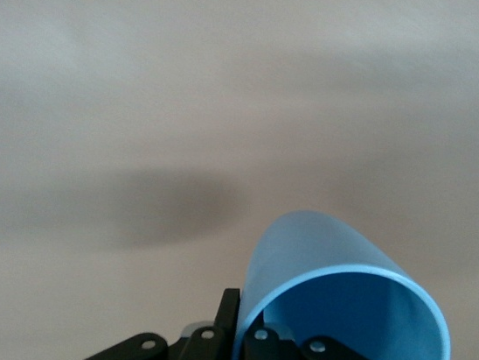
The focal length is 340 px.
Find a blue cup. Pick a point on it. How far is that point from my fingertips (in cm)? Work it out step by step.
Where the fingertips would meet: pixel (242, 322), depth ≈ 16.4 cm
Blue cup: pixel (349, 304), depth ≈ 19.7 cm
Ahead = object depth - fingertip depth = 19.7 - 16.4 = 3.3 cm
Right of the fingertips ≈ 6.0 cm
Down from the fingertips ≈ 0.2 cm
Distance = √(ahead² + right² + down²) = √(3.3² + 6.0² + 0.2²) = 6.9 cm
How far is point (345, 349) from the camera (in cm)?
11.1
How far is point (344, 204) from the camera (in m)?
0.338
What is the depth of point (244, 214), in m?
0.329
